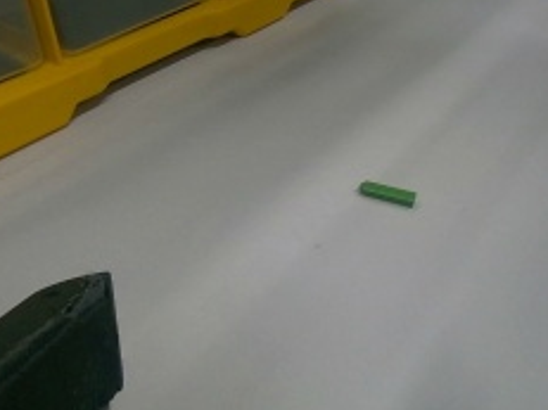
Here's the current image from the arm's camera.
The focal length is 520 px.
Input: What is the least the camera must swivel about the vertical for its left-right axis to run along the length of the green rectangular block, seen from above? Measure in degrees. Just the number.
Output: 25
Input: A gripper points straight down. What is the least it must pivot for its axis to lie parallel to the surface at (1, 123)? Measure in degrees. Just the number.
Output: 0
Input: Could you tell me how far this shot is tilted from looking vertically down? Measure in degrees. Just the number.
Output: 49
